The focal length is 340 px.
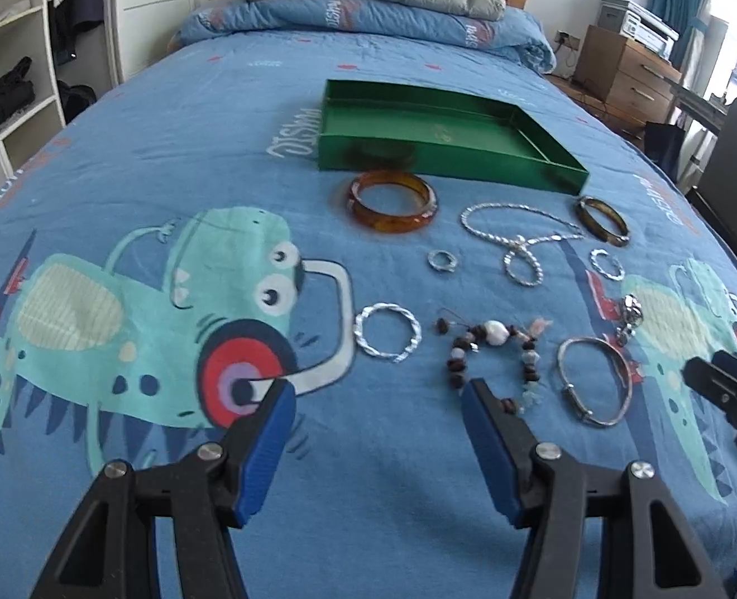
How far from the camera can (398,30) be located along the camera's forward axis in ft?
3.28

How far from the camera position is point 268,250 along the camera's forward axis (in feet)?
0.78

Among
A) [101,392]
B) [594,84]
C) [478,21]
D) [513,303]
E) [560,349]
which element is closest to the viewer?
[101,392]

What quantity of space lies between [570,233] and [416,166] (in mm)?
165

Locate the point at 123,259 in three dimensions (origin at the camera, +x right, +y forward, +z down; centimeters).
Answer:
(-19.7, 22.3, -3.1)

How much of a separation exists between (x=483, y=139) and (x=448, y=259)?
0.25 meters

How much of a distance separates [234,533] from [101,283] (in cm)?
20.5

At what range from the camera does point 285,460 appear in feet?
0.52

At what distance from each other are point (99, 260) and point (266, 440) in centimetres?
25.0

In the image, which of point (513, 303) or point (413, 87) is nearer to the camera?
point (513, 303)

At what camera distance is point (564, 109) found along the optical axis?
2.179 feet

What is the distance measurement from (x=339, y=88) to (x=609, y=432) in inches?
19.99

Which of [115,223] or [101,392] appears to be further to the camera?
[115,223]

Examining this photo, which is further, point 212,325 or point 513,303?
point 513,303

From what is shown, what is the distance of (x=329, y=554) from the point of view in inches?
5.12

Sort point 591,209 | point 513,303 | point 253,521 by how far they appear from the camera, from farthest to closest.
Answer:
point 591,209, point 513,303, point 253,521

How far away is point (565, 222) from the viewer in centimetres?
29.2

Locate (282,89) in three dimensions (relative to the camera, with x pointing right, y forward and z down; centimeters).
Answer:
(-14.1, 46.3, -33.5)

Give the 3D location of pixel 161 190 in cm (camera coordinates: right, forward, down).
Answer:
(-20.2, 27.7, -10.5)

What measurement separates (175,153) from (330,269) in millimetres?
258

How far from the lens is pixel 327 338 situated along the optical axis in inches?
8.04

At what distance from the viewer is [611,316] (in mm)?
234

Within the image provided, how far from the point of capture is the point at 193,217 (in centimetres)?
25.4
